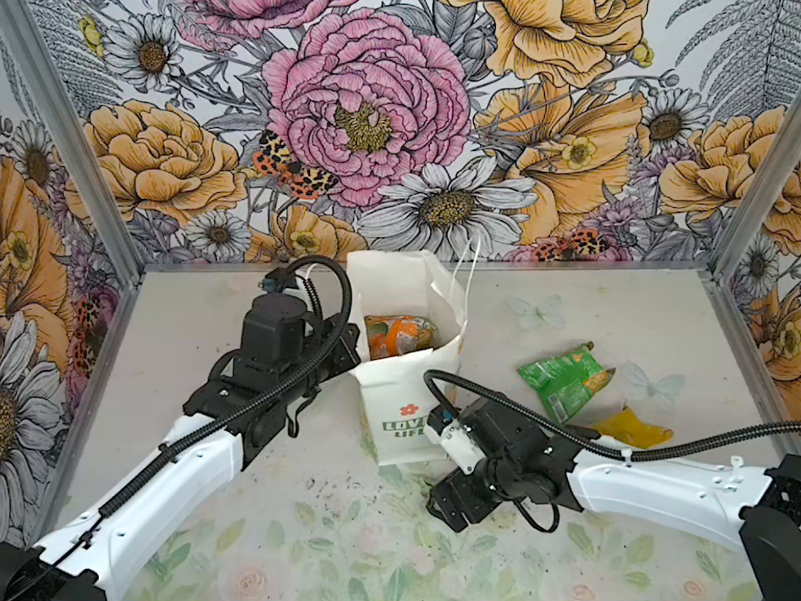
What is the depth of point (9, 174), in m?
0.895
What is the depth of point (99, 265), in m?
1.163
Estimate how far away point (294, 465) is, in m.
0.962
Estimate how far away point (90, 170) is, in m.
1.071
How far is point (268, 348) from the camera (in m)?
0.613
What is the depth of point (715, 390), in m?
1.065
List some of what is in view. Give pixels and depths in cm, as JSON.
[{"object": "orange snack bag", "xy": [387, 336], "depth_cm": 96.2}, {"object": "green snack bag", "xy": [570, 382], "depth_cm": 100.4}]
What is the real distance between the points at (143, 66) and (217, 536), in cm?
71.9
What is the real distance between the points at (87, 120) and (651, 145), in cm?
95.3
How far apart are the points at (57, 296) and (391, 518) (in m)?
0.657
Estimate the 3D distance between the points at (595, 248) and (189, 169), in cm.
79.4
